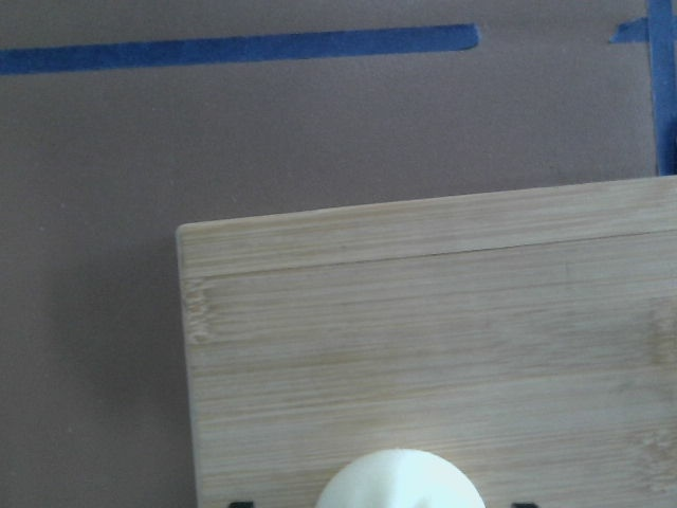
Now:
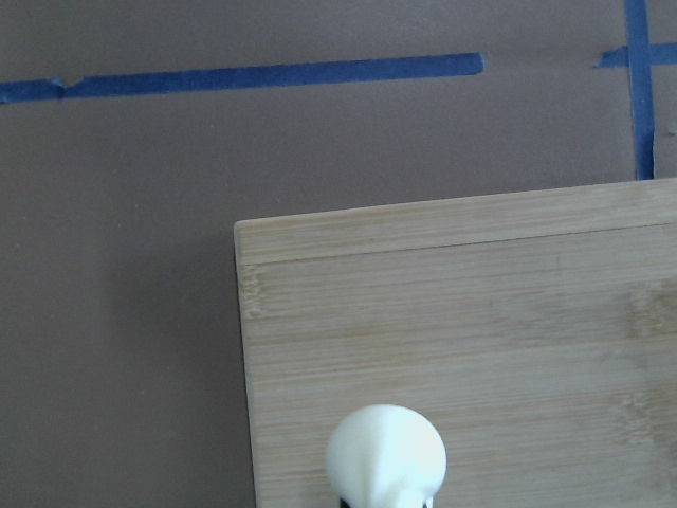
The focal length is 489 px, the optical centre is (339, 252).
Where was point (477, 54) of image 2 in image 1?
[472, 26]
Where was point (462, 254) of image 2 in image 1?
[453, 265]
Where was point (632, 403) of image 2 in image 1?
[654, 443]
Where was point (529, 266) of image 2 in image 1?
[533, 279]
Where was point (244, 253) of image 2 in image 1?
[189, 264]
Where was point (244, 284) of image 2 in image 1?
[188, 301]
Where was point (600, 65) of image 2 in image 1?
[615, 39]
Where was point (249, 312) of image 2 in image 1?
[194, 336]
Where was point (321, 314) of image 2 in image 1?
[282, 338]
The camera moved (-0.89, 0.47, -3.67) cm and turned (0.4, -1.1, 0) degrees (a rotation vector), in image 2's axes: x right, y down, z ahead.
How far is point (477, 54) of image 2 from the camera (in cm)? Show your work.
Same point in image 1: (472, 26)
Lens distortion: small
Corrected for the turn = (472, 26) rotated by (-0.4, 1.1, 0) degrees = (482, 29)
Disparity in y = 29 - 54 = -25 px
Pixels from centre = 29 - 252 = -223 px
Depth = (focal length * move down - pixels from centre * move ahead) / disparity = (489 * 0.47 - (-223) * (-3.67)) / (-25) = (229.83 - 818.41) / (-25) = -588.58 / (-25) = 23.5 cm
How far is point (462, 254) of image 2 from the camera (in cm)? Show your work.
Same point in image 1: (453, 265)
Lens distortion: small
Corrected for the turn = (453, 265) rotated by (-0.4, 1.1, 0) degrees = (463, 268)
Disparity in y = 268 - 254 = 14 px
Pixels from centre = 268 - 252 = 16 px
Depth = (focal length * move down - pixels from centre * move ahead) / disparity = (489 * 0.47 - 16 * (-3.67)) / 14 = (229.83 - (-58.72)) / 14 = 288.55 / 14 = 20.6 cm
